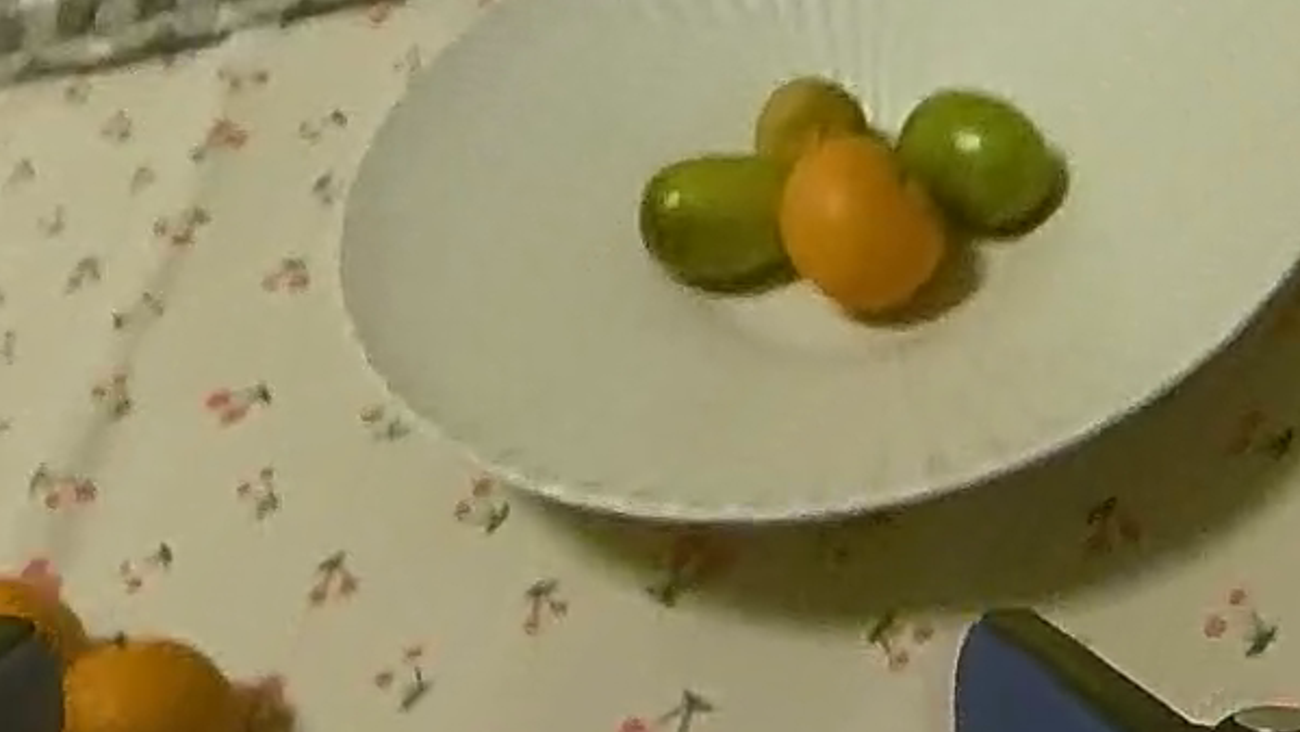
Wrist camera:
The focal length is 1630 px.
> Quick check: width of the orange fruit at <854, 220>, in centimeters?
~3.0 cm
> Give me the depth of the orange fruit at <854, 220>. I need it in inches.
~12.5 in
